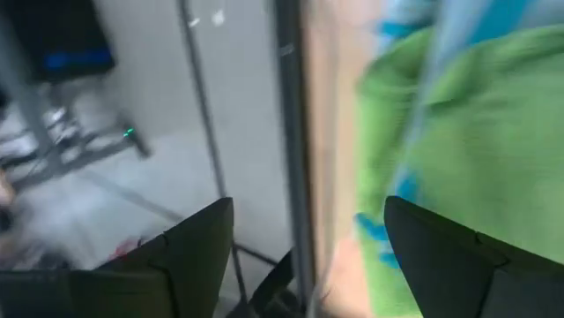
Operator: Across and up/down, how far is the green towel @ (x=476, y=132) from where the TCP is pointing in cm? Round it. Just the number. Count right and down as positive.
Robot: 8, -2
Operator: How much more forward travel do the fingers need to be level with the green towel @ (x=476, y=132) in cm? Round it. Just the number.
Robot: 3
